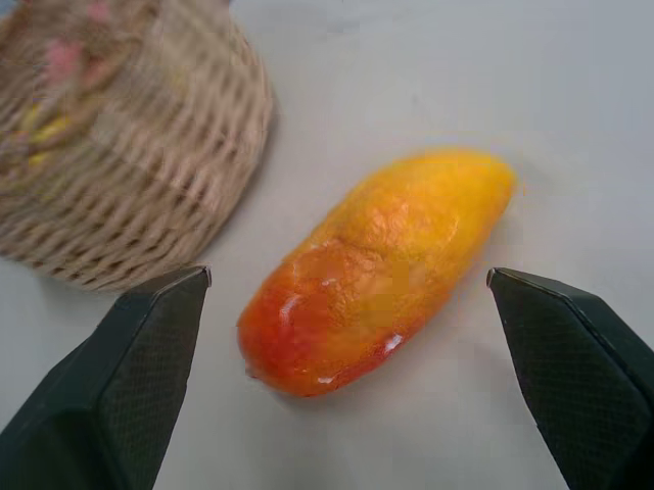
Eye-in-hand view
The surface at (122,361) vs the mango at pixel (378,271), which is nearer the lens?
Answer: the surface at (122,361)
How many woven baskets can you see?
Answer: You can see one woven basket.
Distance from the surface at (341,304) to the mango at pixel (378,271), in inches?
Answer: about 0.6 in
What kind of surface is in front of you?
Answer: A plain, pale grey-white surface
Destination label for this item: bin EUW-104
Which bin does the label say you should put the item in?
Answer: The label says it should go in bin EUW-104.
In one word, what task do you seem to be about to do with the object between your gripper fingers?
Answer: Grasping
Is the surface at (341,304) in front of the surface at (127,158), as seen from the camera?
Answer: yes
